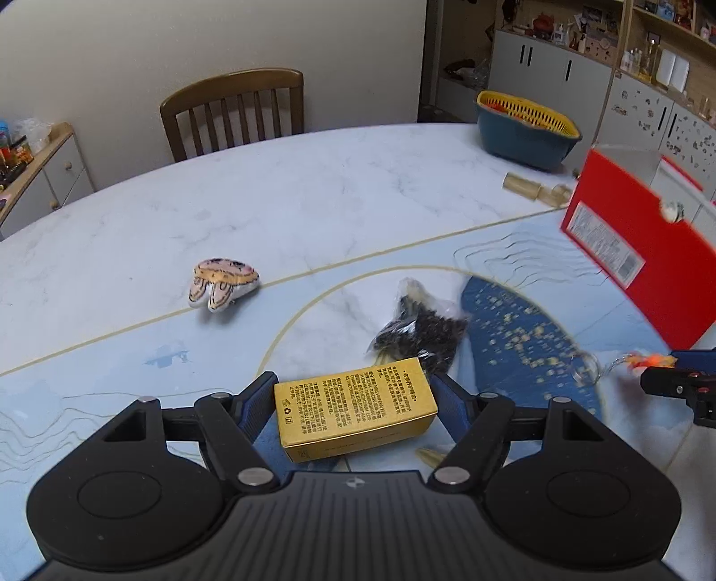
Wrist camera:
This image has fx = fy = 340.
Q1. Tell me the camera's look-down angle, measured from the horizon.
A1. 47 deg

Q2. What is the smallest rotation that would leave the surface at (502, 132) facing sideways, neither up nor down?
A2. 21 deg

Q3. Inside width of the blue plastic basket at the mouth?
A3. 17.3 centimetres

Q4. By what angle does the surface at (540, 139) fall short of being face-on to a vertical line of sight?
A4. 68 deg

